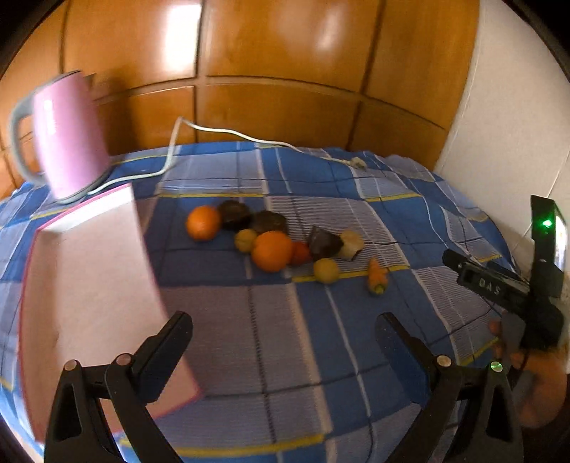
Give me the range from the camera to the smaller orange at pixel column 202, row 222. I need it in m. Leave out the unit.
0.221
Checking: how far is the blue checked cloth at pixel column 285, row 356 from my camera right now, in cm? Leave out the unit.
16.3
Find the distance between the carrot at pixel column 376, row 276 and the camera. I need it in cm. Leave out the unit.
22.0
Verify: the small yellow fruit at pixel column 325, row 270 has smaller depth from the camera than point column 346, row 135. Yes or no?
yes
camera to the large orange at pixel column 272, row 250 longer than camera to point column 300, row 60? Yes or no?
no
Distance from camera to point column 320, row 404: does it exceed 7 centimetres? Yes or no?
yes
